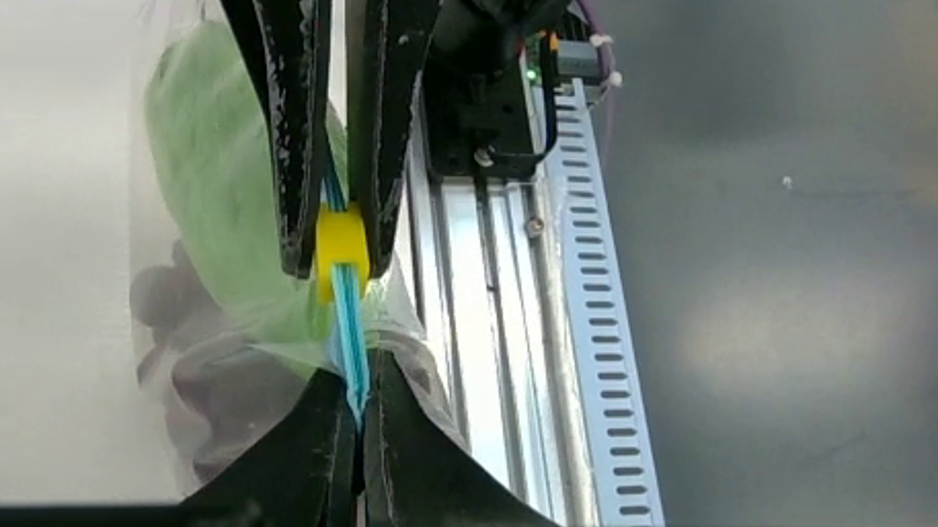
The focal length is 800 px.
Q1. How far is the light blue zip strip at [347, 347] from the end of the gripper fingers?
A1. 25 mm

